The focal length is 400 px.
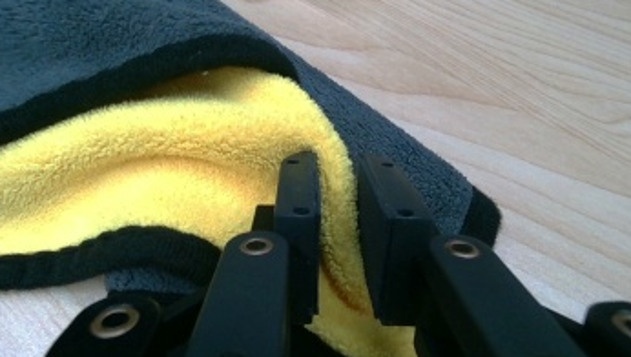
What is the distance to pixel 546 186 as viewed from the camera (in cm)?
13.8

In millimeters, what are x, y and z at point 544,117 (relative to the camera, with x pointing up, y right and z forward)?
(24, 88, 154)

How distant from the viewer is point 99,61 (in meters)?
0.098

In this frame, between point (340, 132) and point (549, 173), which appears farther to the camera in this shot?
point (549, 173)

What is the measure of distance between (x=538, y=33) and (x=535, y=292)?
12.0 centimetres

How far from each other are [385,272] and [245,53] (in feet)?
0.225

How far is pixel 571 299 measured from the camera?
12.0 cm

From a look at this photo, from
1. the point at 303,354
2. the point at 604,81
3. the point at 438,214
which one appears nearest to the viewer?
the point at 303,354

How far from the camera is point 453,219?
104 millimetres

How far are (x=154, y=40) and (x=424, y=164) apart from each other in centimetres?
7.9

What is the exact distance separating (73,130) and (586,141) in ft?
0.552

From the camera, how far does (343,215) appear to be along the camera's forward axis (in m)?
0.093

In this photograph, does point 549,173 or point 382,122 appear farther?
point 549,173

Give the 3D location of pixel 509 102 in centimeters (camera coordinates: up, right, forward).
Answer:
(3.0, 7.6, 15.6)

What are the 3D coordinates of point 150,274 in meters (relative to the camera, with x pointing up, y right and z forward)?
(-0.022, -0.038, 0.090)

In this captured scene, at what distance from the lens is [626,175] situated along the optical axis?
143 millimetres

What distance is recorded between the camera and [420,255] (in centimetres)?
7.3

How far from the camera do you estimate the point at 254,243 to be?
69 mm

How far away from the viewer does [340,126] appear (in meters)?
0.116

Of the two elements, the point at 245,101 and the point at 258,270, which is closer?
the point at 258,270

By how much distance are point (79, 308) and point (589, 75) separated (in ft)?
0.660

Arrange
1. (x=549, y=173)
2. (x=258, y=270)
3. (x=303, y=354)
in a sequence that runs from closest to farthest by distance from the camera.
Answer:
(x=258, y=270) → (x=303, y=354) → (x=549, y=173)

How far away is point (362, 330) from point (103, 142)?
0.073 m
